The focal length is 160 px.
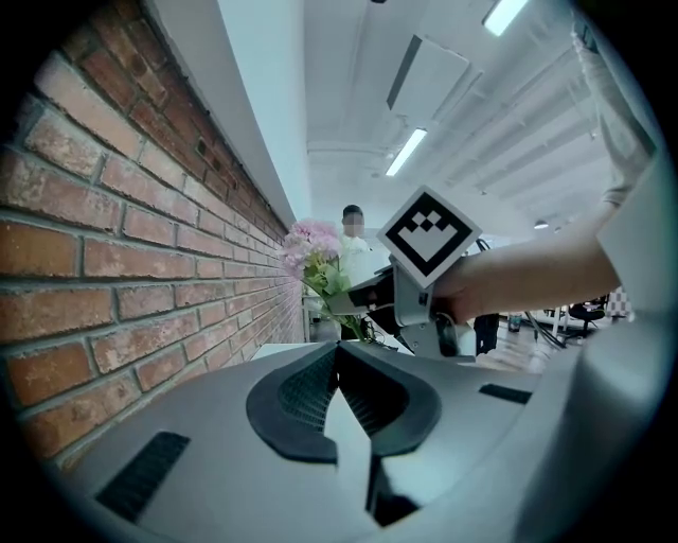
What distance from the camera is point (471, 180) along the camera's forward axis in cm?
307.4

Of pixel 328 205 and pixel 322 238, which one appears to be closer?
pixel 322 238

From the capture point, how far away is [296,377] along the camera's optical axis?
6.6cm

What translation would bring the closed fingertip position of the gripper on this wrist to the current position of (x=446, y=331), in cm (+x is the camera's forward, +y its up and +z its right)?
(1.7, -0.5, 9.2)

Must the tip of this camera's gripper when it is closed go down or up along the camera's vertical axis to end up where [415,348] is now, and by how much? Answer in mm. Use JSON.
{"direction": "down", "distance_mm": 28}

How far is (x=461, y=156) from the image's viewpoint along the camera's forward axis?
2351 mm

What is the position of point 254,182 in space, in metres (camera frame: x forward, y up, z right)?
(0.552, 0.344, -0.338)

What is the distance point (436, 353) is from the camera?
0.13 m

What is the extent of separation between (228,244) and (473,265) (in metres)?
0.55

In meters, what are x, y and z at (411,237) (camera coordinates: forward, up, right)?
(0.119, 0.025, 0.057)

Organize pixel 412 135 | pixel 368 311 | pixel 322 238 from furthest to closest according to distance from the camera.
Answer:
pixel 412 135 → pixel 322 238 → pixel 368 311

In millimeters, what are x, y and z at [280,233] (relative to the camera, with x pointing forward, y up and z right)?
(1070, 245, -414)

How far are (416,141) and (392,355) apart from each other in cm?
268.0

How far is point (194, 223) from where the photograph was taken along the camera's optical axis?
0.906 feet

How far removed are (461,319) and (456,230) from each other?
83 millimetres

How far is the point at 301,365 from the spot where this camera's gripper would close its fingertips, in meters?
0.05

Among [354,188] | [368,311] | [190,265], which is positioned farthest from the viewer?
[354,188]

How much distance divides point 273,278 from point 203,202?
636mm

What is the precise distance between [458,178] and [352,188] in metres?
2.70

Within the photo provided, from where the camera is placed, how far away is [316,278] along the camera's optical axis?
0.675 ft

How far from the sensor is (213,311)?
33.7 cm

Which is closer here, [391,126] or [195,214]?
[195,214]

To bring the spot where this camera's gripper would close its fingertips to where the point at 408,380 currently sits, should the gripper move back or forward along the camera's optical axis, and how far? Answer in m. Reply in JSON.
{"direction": "back", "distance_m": 0.052}

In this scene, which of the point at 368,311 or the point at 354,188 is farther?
the point at 354,188

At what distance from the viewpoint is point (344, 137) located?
2.04 m

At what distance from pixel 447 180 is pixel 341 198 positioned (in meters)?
2.74

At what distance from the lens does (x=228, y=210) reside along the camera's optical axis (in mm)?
417
